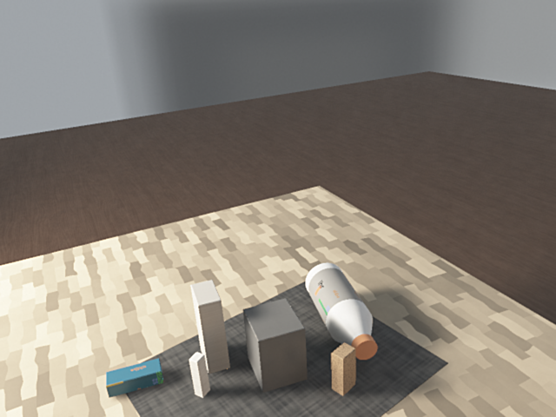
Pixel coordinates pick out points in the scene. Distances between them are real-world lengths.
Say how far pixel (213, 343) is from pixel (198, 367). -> 0.044 m.
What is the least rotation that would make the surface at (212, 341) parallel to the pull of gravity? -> 0°.
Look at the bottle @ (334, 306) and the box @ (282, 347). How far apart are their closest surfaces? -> 0.051 m.
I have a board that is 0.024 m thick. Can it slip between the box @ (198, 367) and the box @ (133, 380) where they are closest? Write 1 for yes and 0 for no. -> 1
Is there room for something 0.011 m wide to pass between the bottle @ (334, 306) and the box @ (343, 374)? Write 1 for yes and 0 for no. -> 1
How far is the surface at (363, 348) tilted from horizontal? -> 90°.
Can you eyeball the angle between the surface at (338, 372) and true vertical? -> 0°.
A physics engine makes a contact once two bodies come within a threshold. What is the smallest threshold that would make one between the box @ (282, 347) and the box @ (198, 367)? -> 0.059 m.
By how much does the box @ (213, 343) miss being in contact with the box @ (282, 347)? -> 0.027 m.
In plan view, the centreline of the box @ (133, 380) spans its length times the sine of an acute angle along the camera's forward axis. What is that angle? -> 18°.
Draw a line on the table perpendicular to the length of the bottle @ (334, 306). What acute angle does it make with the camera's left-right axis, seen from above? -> 12°.
